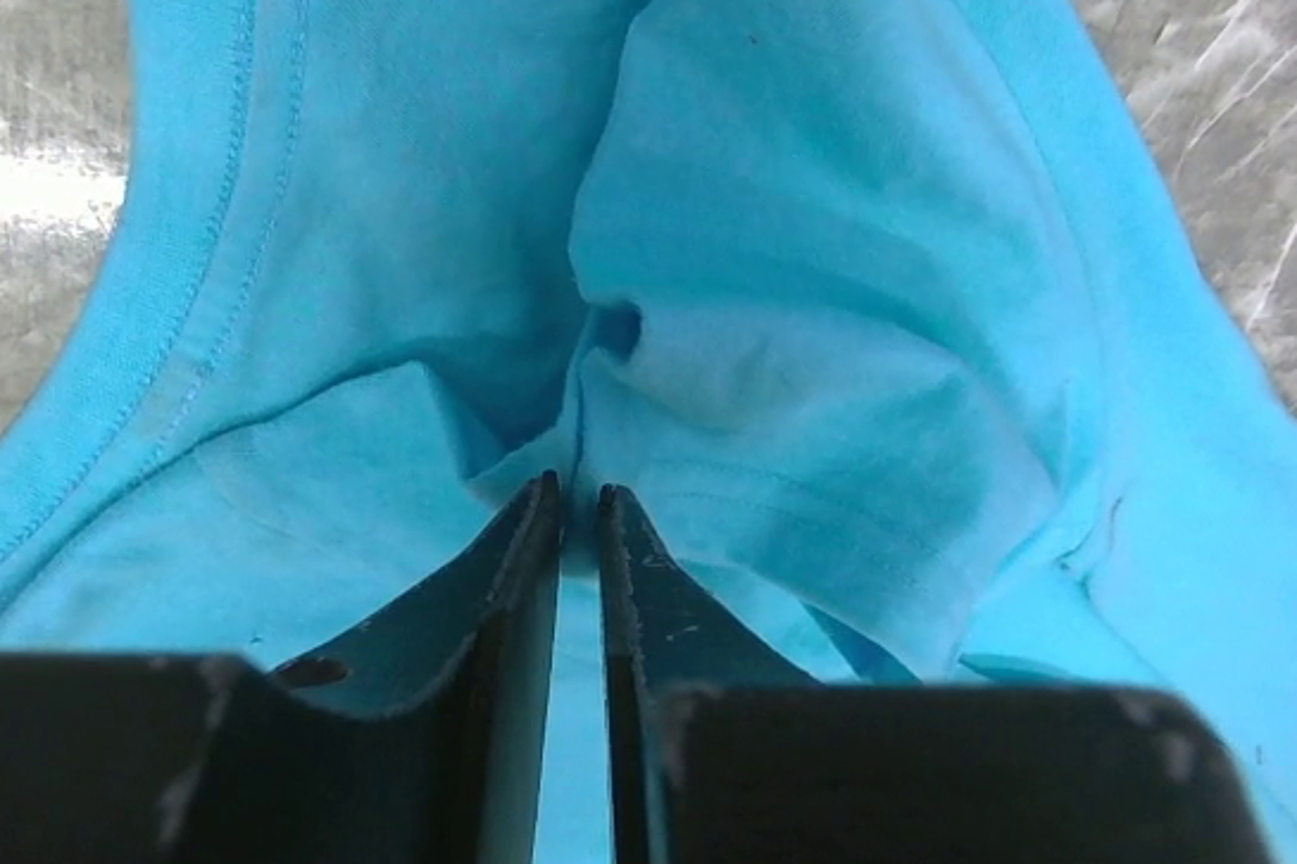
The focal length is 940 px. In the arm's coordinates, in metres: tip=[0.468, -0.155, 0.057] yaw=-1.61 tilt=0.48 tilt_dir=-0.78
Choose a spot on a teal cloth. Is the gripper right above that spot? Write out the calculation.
Teal cloth: pixel (684, 158)
Going straight down, the gripper lands at: (542, 429)
Offset right in the image ≈ 0.030 m
Offset up in the image ≈ 0.044 m
Image right, in the arm's axes = (cos(yaw), sin(yaw)) = (cos(-1.61), sin(-1.61)) = (-0.039, -0.999)
Image up, in the arm's axes = (-sin(yaw), cos(yaw)) = (0.999, -0.039)
Move = offset right × image right + offset up × image up = 0.030 × (-0.039, -0.999) + 0.044 × (0.999, -0.039) = (0.043, -0.032) m
Goal = tip + move = (0.468, -0.155) + (0.043, -0.032) = (0.511, -0.187) m
Distance to move = √(0.043² + (-0.032)²) = 0.054 m
Lined up (within 0.02 m)? 0.054 ≥ 0.02, so no
